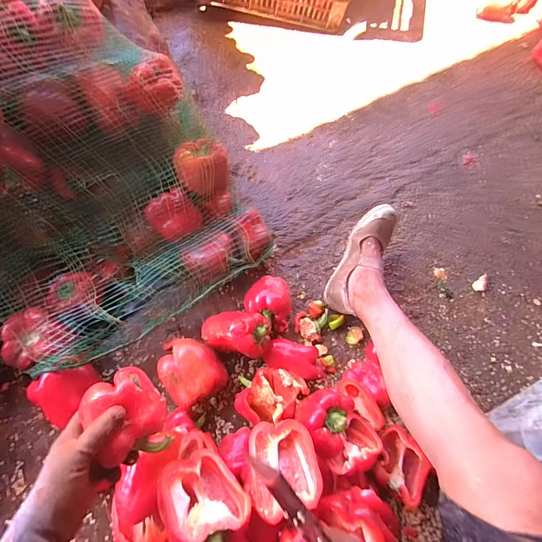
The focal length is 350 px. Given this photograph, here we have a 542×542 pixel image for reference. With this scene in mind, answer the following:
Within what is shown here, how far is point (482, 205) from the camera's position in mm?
848

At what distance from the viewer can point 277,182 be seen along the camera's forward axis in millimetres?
851

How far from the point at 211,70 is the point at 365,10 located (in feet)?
1.986

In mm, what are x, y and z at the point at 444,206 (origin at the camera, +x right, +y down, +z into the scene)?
(426, -159, 847)

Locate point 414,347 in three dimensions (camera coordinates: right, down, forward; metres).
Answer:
(0.219, 0.117, 0.529)

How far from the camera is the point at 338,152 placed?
0.903 metres

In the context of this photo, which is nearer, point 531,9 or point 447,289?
point 447,289

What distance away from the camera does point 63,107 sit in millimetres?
505

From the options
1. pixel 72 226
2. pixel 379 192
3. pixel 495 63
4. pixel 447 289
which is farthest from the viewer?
pixel 495 63

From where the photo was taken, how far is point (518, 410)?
0.571 metres

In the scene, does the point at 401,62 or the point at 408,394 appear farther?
the point at 401,62

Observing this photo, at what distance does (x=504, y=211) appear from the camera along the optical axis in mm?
854

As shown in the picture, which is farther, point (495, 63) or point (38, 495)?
point (495, 63)

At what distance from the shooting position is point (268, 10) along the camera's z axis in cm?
106.6

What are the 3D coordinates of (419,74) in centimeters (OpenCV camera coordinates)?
(43.7, -57.9, 101.8)

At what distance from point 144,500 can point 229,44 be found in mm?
1164

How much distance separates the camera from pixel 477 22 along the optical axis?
114.7 cm

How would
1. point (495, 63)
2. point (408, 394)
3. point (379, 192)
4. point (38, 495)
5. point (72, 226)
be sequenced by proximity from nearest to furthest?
1. point (38, 495)
2. point (408, 394)
3. point (72, 226)
4. point (379, 192)
5. point (495, 63)

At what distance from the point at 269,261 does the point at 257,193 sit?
0.181m

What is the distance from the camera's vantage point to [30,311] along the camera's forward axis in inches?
22.14

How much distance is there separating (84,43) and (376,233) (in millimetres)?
586

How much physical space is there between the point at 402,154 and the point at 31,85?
802 mm

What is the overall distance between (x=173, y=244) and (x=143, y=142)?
175 millimetres
